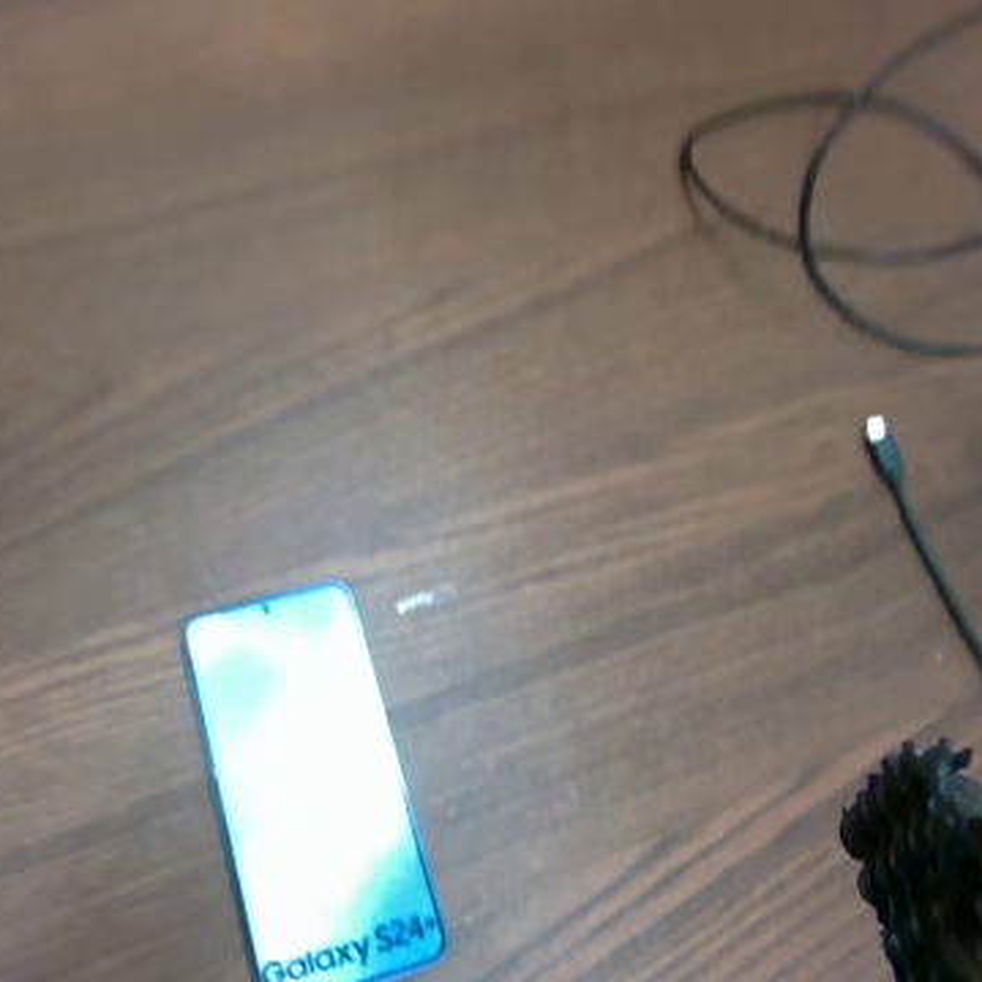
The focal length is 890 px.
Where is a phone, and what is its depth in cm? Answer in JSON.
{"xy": [339, 912], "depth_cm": 34.7}
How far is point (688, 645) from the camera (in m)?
0.409
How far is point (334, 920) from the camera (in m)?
0.346
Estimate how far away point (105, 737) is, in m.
0.366
